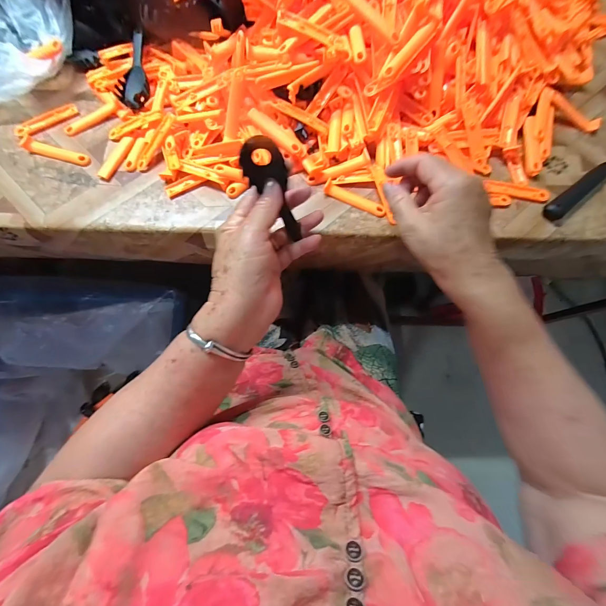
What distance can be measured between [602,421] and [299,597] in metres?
0.261

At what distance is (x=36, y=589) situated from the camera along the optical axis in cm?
13.9

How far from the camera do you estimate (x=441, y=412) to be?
3.327 feet

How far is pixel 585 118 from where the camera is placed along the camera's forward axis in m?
0.398

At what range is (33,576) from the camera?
0.141 metres

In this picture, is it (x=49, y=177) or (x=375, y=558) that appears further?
(x=49, y=177)

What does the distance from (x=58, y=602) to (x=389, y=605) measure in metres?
0.165

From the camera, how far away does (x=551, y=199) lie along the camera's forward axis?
36.1cm

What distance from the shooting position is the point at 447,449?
100.8 centimetres

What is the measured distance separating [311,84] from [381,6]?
4.36 inches

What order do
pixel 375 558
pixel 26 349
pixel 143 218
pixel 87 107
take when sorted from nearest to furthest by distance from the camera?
1. pixel 375 558
2. pixel 143 218
3. pixel 87 107
4. pixel 26 349

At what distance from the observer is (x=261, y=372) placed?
37.1cm

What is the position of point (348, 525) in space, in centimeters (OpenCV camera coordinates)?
(3.0, 14.7, 19.5)

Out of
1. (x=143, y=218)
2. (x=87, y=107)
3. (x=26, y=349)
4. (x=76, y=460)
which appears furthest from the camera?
(x=26, y=349)

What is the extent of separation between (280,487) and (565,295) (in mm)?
1517

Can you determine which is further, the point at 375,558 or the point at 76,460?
the point at 76,460

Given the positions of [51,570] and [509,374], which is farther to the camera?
[509,374]

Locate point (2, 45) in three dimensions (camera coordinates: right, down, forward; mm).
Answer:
(-354, -304, 348)

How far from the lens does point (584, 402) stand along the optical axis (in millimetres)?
238

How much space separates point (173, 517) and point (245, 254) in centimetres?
17.9

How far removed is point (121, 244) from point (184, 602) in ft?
1.139

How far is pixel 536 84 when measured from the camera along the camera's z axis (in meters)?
0.372

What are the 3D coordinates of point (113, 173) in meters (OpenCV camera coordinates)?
(-0.227, -0.156, 0.354)
